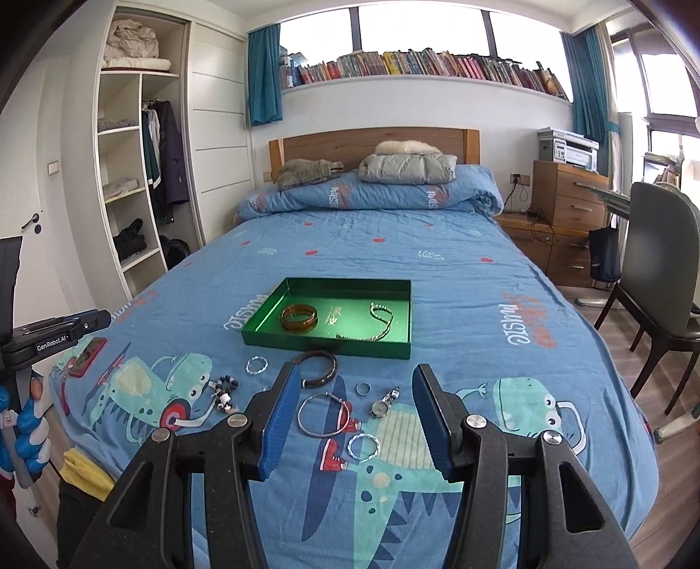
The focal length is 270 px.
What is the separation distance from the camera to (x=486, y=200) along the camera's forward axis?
131.5 cm

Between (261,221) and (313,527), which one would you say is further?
(261,221)

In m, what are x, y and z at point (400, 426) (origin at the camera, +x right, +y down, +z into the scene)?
(0.057, 0.163, 0.316)

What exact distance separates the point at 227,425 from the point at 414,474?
0.267 m

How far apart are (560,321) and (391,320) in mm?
380

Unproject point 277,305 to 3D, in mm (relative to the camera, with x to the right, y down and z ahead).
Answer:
(-178, 15, 587)

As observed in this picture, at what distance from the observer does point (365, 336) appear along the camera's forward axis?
0.474 m

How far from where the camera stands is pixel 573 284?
1495mm

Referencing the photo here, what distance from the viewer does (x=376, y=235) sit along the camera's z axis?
3.343ft

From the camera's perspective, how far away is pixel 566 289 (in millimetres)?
1505

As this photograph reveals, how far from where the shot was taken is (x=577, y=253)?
138.1 centimetres

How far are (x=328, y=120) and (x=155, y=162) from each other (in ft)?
4.113

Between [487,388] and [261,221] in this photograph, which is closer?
[487,388]

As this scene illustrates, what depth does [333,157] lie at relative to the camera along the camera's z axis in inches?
70.35

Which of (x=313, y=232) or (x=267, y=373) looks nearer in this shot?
(x=267, y=373)

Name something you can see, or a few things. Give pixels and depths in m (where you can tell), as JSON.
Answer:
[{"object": "green tray", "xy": [258, 326]}, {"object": "watch", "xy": [384, 402], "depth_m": 0.342}, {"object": "amber bangle", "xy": [299, 317]}, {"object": "dark bangle", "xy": [322, 370]}, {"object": "chain", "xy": [389, 321]}]

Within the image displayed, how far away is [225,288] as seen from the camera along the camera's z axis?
69.6cm

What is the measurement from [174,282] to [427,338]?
0.840 m
